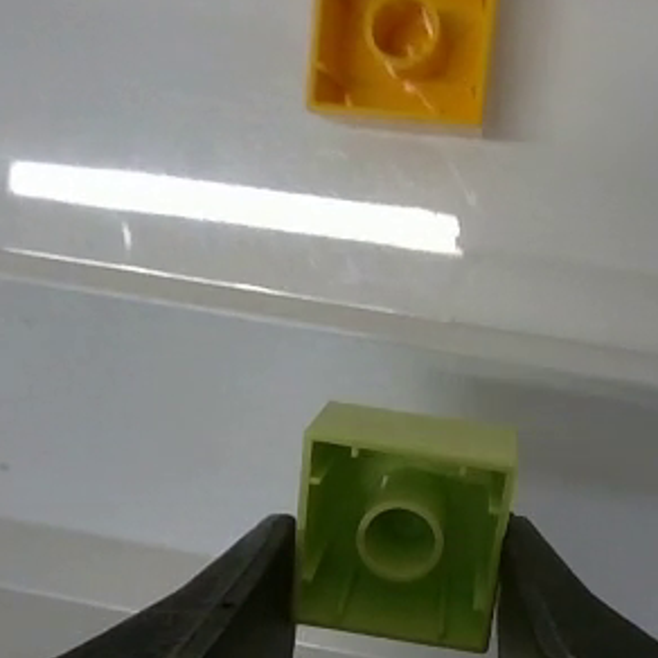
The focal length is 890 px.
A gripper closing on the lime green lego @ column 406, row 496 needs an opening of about 3.1 cm.
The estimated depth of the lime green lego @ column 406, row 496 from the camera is 13.3 cm.
